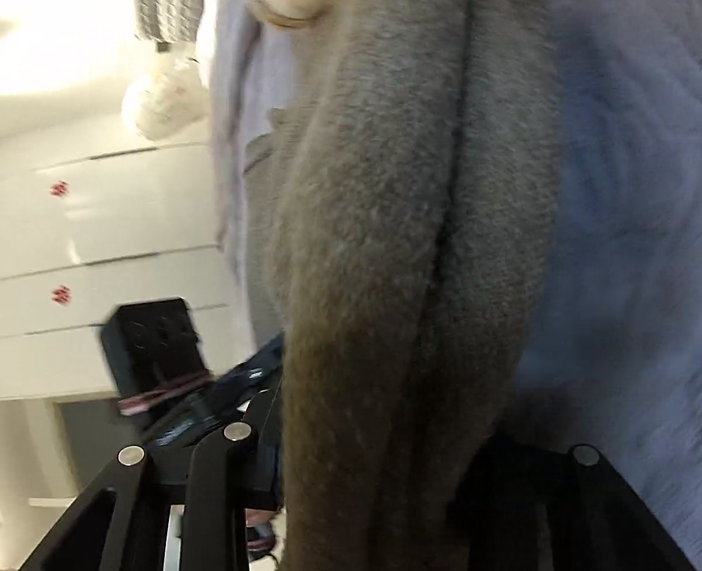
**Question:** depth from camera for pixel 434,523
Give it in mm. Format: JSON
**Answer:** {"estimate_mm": 69}

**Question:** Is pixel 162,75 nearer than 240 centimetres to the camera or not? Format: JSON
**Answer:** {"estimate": true}

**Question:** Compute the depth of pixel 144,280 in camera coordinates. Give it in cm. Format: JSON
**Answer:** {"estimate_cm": 203.8}

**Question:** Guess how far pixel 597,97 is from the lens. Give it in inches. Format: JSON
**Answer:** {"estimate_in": 2.6}

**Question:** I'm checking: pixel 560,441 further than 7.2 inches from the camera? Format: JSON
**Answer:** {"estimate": false}

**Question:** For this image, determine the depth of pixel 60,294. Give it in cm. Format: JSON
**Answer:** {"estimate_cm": 184.7}

